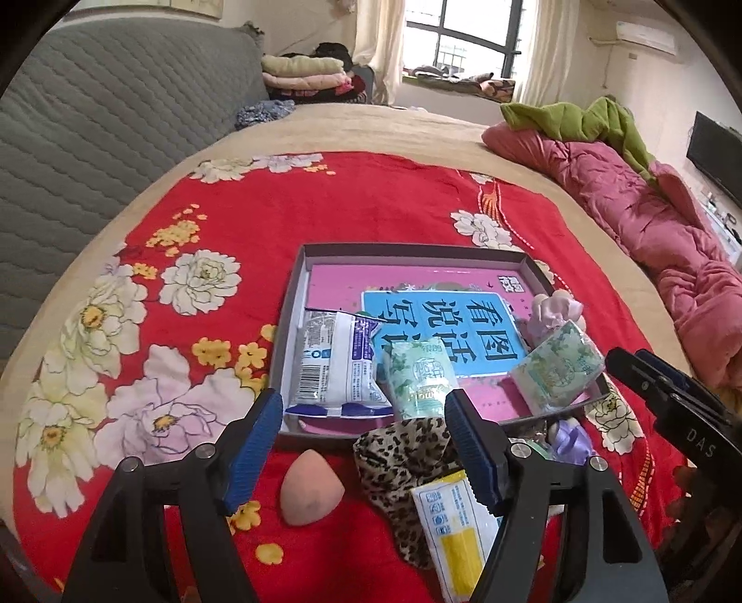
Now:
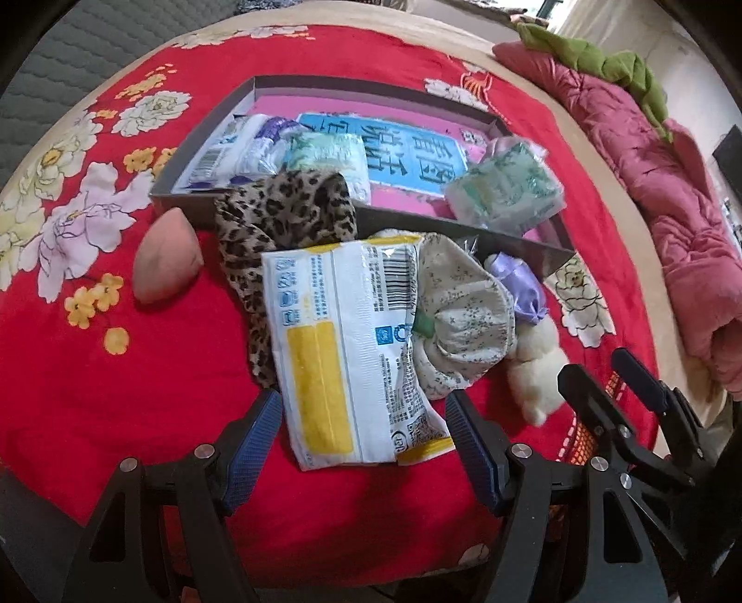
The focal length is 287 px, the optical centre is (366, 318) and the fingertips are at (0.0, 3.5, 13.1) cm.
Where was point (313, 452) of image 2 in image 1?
[458, 595]
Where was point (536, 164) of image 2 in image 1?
[583, 342]
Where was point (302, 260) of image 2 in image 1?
[445, 492]
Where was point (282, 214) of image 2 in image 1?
[416, 453]
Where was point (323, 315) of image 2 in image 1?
[466, 524]
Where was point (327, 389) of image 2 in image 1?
[470, 563]
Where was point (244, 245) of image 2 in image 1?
[392, 483]
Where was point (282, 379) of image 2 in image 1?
[438, 563]
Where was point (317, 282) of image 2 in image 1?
[459, 505]
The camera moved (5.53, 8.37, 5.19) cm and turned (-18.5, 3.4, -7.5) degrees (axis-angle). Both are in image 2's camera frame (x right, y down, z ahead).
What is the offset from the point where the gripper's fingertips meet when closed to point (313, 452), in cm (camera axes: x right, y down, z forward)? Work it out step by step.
In image 1: (458, 595)
Lens distortion: too large to triangulate
Depth by eye ≈ 11.6 cm
Right of the camera ≈ -2.4 cm
Down from the camera ≈ 6.0 cm
From the fingertips = (right, down, depth) − fingertips = (-2.4, 6.0, 11.6) − (0.0, 3.5, 13.1) = (-2.4, 2.5, -1.5) cm
Would closing now pinch that exact spot? no
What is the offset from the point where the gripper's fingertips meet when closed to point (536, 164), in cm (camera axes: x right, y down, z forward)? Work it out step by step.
In image 1: (583, 342)
Lens distortion: too large to triangulate
Depth by eye ≈ 14.8 cm
Right of the camera ≈ 11.5 cm
Down from the camera ≈ -10.4 cm
From the fingertips = (right, down, depth) − fingertips = (11.5, -10.4, 14.8) − (0.0, 3.5, 13.1) = (11.5, -13.9, 1.7) cm
Would closing now pinch that exact spot? no
